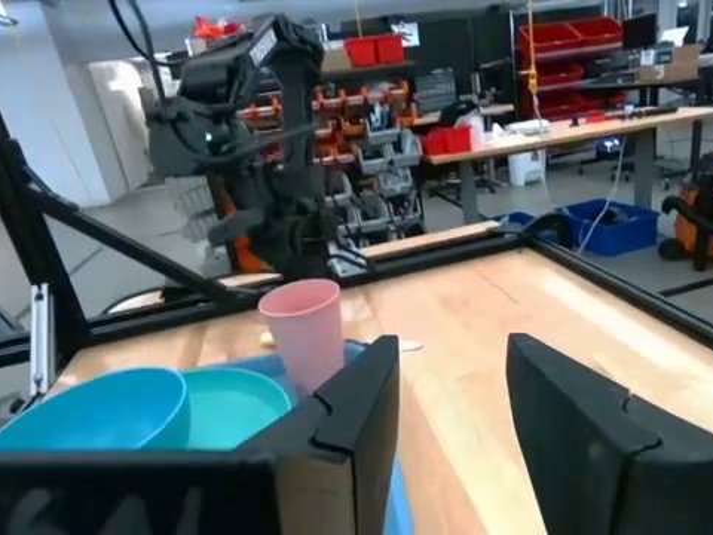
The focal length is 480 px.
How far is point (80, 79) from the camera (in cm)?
455.8
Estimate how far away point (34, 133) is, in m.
4.464
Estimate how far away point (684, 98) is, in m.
3.521
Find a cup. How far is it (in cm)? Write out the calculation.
Pixel: (303, 327)
Opposite edges: (277, 347), (340, 319)
Size in the image = √((340 - 277)² + (347 - 319)²) = 69 px
Actual size ≈ 6.8 cm
Distance = focal length · actual size / size in the image = 480 · 6.8 / 69 = 47.3 cm
